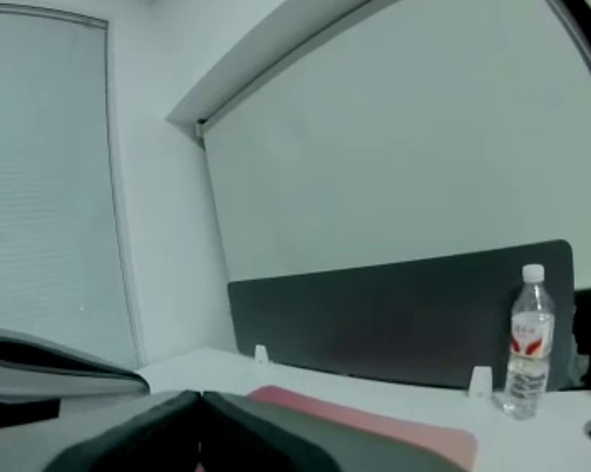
The estimated depth of the surface at <303, 382> from the camera is 55.7 cm.
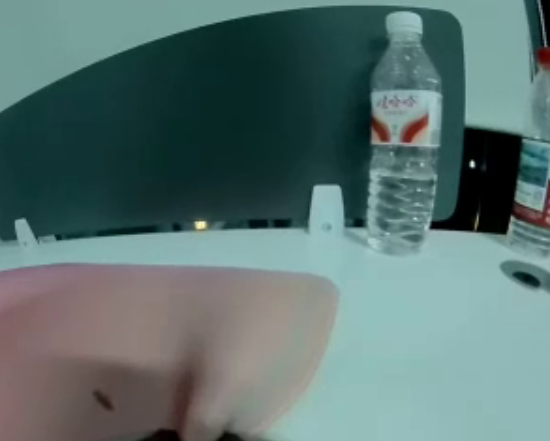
The estimated depth of the surface at <305, 393> from the camera is 13.2 cm.
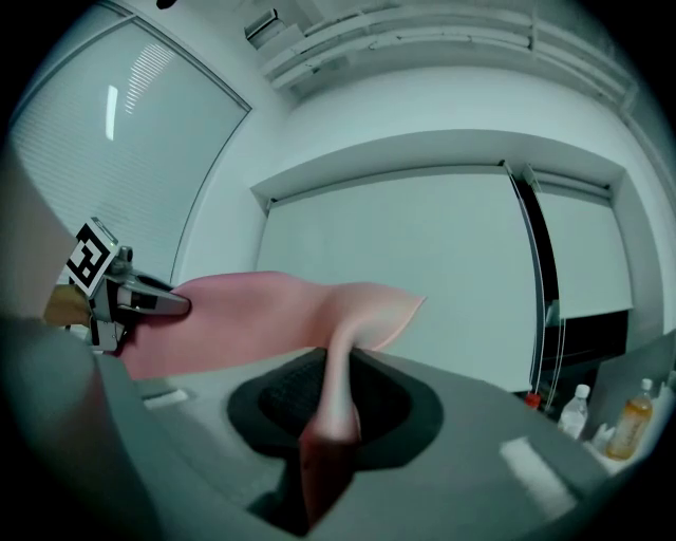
The estimated depth of the surface at <310, 261> from the camera is 71.5 cm.
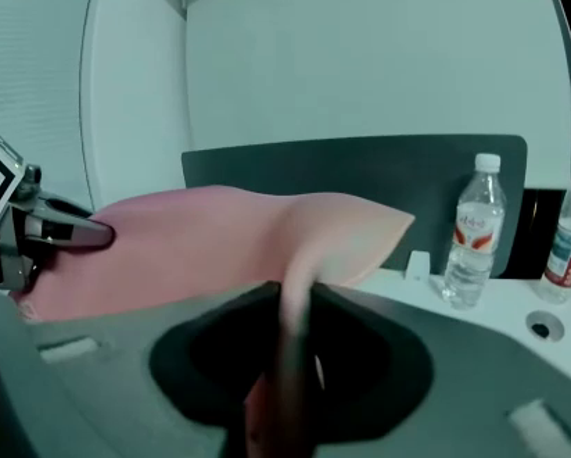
The estimated depth of the surface at <304, 53> from the camera is 44.6 cm.
